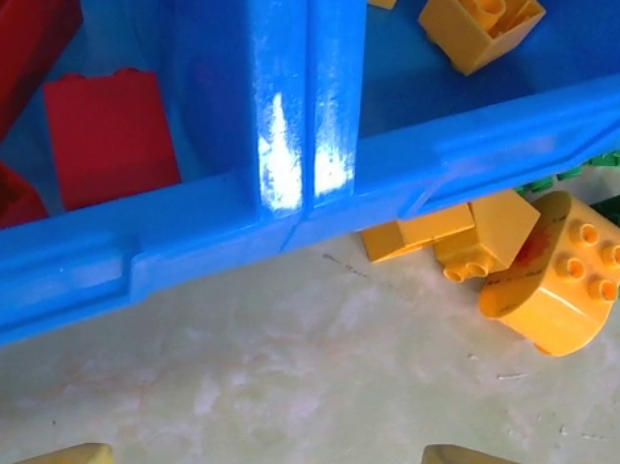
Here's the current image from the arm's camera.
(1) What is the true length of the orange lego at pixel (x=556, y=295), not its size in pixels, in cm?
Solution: Approx. 5.7cm
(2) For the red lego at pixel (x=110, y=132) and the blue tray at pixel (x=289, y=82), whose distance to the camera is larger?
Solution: The red lego
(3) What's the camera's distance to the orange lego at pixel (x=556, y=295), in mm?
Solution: Approx. 194mm
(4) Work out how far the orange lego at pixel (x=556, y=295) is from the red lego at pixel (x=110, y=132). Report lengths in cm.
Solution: Approx. 16.8cm
